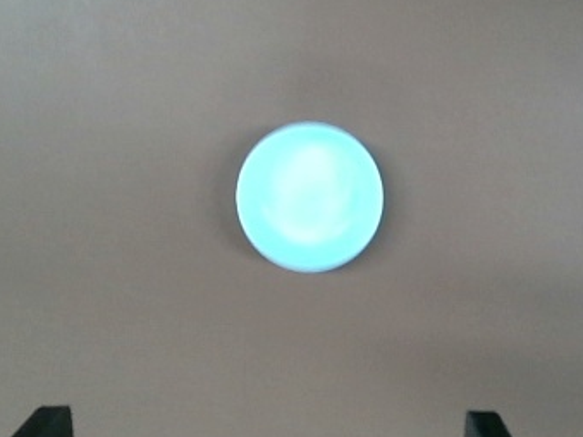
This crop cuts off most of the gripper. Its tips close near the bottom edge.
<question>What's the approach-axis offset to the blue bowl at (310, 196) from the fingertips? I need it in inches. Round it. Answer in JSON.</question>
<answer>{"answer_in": 17}</answer>
